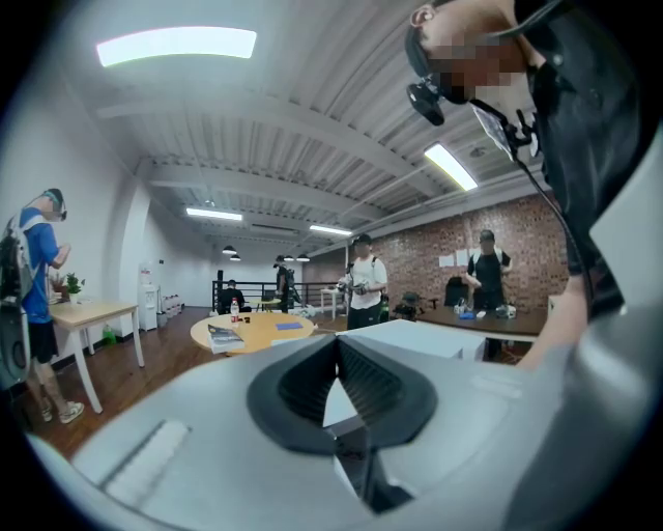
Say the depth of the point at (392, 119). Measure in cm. 135.2 cm
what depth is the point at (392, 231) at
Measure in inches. 148.6 in
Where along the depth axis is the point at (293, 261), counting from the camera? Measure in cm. 492.0 cm
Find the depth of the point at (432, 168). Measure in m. 2.066 m
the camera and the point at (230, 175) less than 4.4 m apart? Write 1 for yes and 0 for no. 1
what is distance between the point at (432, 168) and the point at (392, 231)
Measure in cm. 187.8 cm
